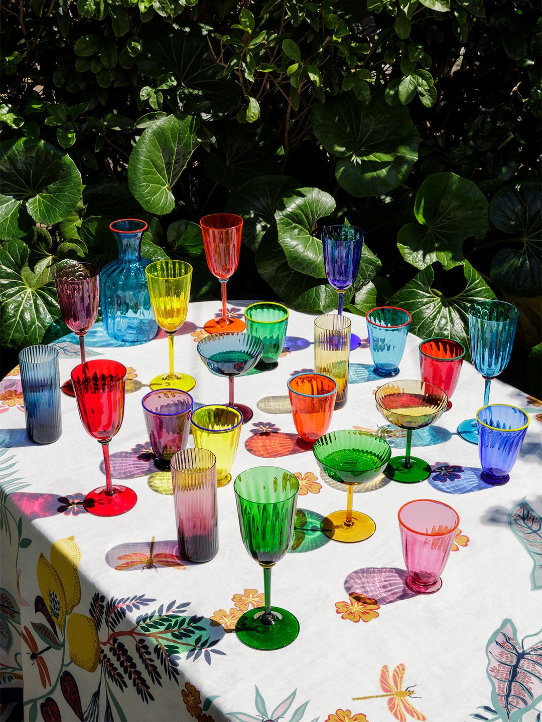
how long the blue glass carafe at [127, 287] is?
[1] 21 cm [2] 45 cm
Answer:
[1]
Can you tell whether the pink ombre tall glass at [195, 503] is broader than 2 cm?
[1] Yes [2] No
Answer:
[1]
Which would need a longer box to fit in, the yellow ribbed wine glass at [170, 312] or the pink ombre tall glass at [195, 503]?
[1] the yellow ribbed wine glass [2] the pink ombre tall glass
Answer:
[1]
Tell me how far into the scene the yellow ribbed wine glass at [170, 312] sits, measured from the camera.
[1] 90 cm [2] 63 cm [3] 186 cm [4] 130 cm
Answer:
[3]
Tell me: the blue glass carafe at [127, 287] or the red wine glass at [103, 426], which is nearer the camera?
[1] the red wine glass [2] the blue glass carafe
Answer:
[1]
